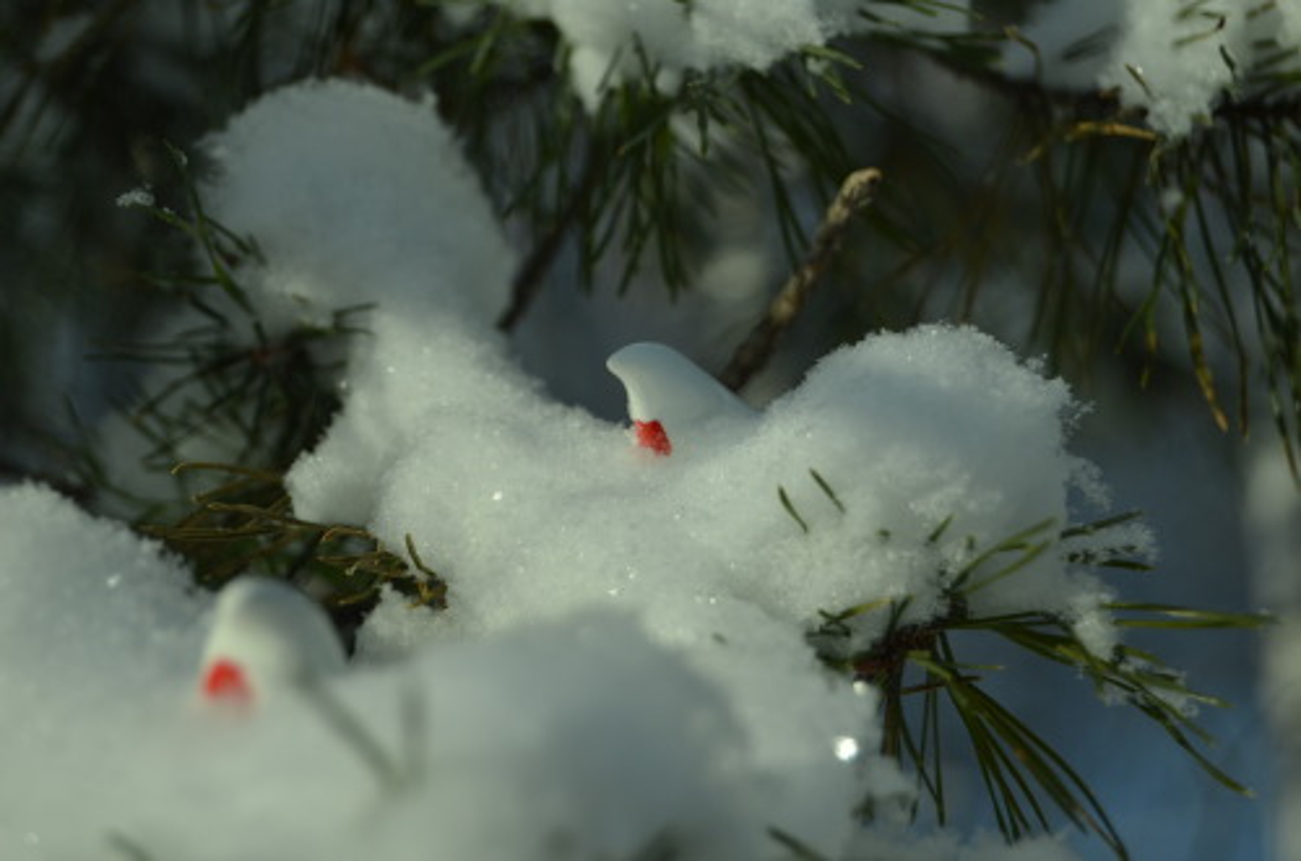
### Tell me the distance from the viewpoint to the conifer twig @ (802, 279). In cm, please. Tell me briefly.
The conifer twig @ (802, 279) sits 39.3cm from the camera.

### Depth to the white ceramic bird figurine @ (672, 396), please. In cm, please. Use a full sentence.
In camera coordinates, the white ceramic bird figurine @ (672, 396) has a depth of 33.5cm.

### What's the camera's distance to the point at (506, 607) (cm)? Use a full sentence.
Relative to the camera, the point at (506, 607) sits at a depth of 31.8cm.

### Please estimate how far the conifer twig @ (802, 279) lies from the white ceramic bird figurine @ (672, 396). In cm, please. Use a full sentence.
Taking depth into account, the conifer twig @ (802, 279) and the white ceramic bird figurine @ (672, 396) are 6.6cm apart.

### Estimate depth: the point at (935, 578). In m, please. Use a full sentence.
The distance between the lens and the point at (935, 578) is 0.315m.

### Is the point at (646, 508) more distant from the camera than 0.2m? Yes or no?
yes

